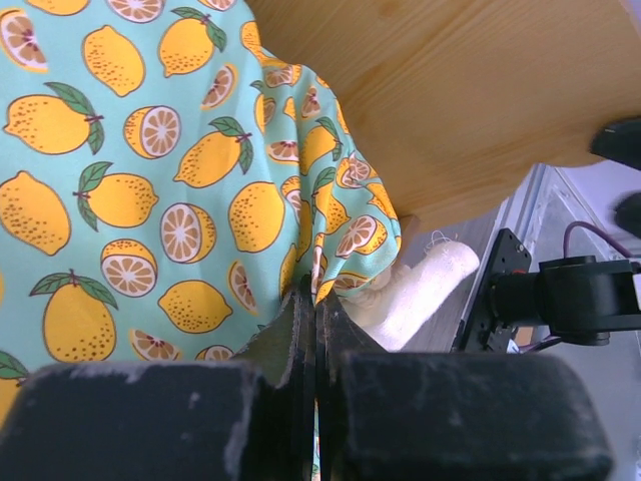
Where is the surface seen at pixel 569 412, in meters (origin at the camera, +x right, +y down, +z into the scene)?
(0.020, 0.014, 0.031)

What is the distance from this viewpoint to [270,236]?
0.464ft

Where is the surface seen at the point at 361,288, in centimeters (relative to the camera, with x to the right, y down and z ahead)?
(1.4, 1.6, 13.9)

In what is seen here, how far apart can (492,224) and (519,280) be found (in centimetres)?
9.5

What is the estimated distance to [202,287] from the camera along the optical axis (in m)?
0.145

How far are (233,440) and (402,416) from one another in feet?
0.043

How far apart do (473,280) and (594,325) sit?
0.454 feet

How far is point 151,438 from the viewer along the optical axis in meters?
0.030

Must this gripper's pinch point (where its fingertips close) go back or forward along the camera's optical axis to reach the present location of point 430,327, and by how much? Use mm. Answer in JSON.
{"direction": "forward", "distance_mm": 283}

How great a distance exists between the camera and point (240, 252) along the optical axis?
0.143 m

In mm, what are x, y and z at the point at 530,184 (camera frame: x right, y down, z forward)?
(321, -89, 600)

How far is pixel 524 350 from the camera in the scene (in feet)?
1.690

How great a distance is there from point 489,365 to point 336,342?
5.5 centimetres

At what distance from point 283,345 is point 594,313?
40.4 centimetres

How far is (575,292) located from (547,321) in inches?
2.06

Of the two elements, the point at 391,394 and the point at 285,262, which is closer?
the point at 391,394

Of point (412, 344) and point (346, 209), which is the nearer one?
point (346, 209)

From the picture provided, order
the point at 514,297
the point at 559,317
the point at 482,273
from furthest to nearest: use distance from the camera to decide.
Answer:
the point at 482,273 > the point at 514,297 > the point at 559,317

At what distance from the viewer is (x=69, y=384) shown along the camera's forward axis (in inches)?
1.27

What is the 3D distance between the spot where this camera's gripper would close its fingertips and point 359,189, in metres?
0.042

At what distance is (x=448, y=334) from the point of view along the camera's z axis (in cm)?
44.7

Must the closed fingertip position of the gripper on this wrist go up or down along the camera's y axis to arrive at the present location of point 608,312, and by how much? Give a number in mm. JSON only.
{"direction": "down", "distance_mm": 49}

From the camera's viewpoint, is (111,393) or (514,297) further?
(514,297)

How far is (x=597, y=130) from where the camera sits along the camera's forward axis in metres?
0.196

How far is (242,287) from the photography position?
0.143 m

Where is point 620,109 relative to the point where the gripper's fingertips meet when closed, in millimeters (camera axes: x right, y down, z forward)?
(143, -80, 32)

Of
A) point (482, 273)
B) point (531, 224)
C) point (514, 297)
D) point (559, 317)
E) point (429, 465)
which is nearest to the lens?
point (429, 465)
